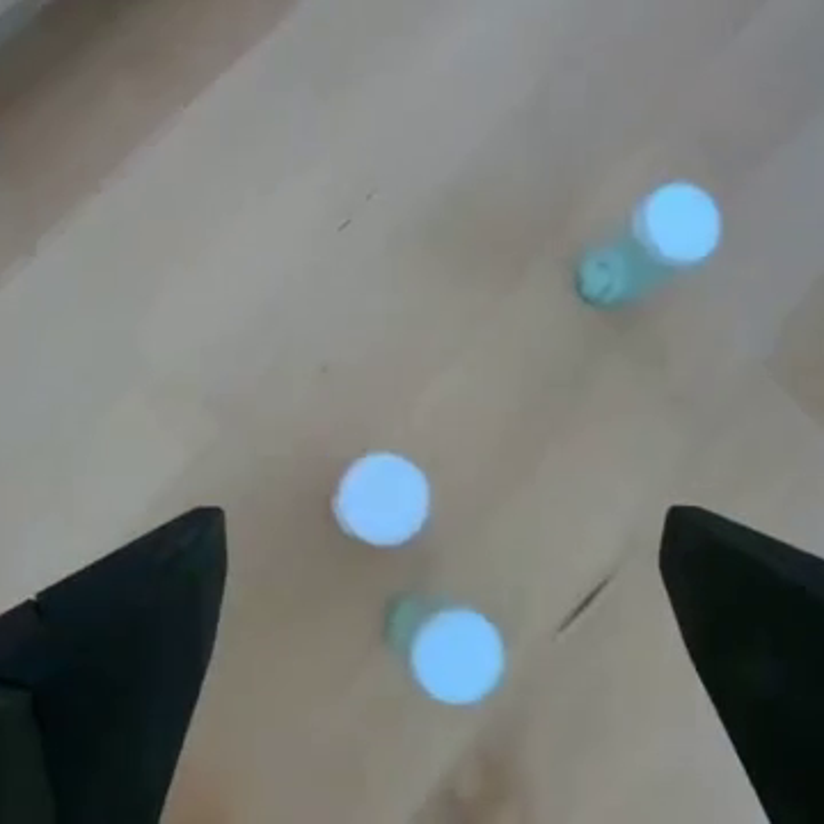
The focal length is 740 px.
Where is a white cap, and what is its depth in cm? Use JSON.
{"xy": [383, 495], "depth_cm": 21.3}
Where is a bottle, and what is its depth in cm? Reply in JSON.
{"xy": [674, 232], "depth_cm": 23.7}
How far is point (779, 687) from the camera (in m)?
0.078
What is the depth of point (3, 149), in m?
0.270
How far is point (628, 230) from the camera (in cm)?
24.6
